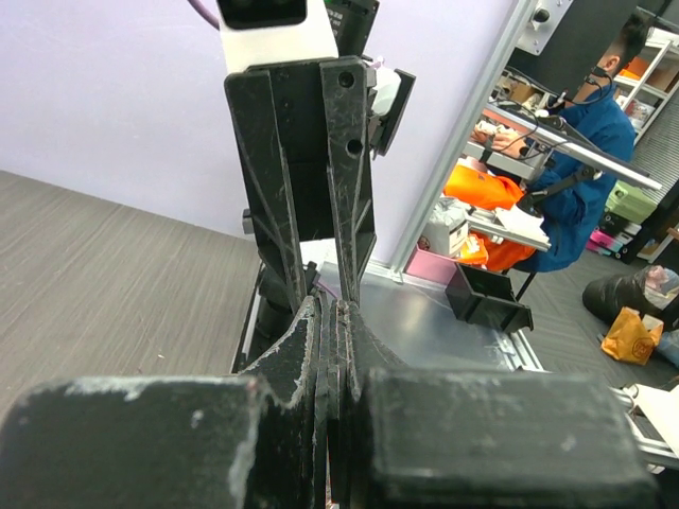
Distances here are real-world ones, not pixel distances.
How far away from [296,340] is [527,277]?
6.761 feet

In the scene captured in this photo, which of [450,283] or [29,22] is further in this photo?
[450,283]

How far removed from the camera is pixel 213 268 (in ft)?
2.485

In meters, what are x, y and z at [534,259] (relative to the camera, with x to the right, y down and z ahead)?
(0.745, 0.010, 1.594)

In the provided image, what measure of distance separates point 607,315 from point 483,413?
140.27 inches

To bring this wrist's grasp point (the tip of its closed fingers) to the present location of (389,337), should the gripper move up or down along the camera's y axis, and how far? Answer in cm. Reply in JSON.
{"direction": "down", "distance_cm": 13.0}

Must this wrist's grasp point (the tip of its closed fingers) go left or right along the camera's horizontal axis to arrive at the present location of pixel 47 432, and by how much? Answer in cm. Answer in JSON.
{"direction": "left", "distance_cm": 1.9}

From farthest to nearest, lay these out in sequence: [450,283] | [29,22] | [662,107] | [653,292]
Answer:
[662,107] > [653,292] > [450,283] > [29,22]

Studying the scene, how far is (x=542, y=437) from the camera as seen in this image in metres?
0.031

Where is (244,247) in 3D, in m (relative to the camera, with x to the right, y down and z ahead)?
(-0.195, -0.019, 0.849)

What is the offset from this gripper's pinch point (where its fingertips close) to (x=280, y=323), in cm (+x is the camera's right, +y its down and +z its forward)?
(-8.6, 8.2, 47.1)

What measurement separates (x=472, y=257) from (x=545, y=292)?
2563 millimetres

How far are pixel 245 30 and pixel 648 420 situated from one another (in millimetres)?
936

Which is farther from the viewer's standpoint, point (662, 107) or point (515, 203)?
point (662, 107)

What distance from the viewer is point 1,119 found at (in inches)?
30.08

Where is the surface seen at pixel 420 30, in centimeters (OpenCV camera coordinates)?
(13.8, -38.9, 70.9)

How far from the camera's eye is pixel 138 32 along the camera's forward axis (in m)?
0.702

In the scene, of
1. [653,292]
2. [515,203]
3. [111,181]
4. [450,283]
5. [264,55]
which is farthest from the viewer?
[653,292]

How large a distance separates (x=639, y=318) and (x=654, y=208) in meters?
2.076

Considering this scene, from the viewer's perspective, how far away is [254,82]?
19.5 cm

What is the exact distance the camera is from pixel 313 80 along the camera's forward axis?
8.10 inches

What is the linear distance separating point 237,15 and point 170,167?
2.255 feet

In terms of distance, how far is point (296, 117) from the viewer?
0.214 m

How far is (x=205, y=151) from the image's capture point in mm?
810

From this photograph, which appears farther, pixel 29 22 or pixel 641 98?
pixel 641 98

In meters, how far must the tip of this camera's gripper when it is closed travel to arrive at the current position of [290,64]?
0.127

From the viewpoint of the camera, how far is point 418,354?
2.454ft
